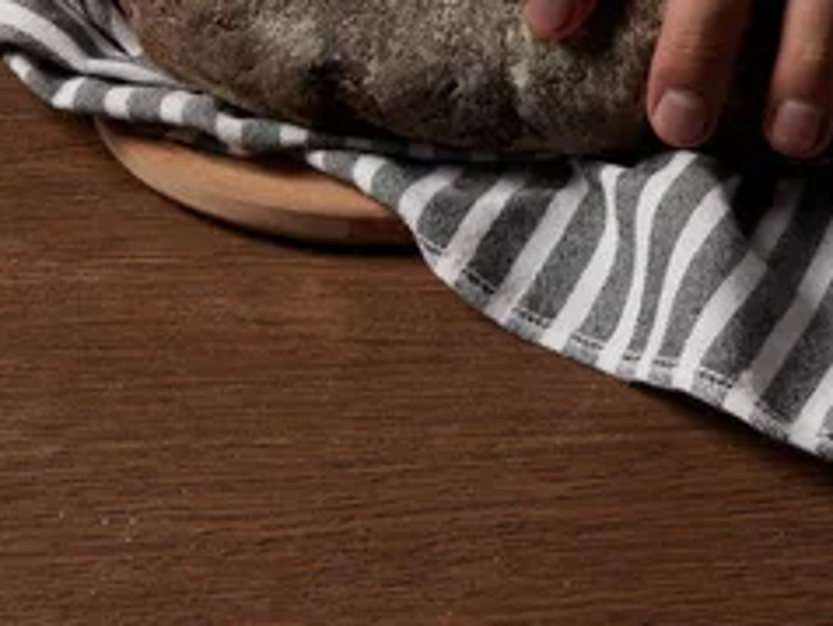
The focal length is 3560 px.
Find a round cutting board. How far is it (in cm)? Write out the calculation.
Position in the image: (257, 194)
Opposite edges: (106, 145), (411, 239)
Apparent size = sqrt((411 - 106)^2 + (239 - 145)^2) = 319 px
True size: about 9.8 cm
Distance from the camera = focal length * true size / apparent size = 3560 * 9.8 / 319 = 109.4 cm
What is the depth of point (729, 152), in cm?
109.1
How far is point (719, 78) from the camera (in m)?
1.056
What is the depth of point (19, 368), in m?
1.036
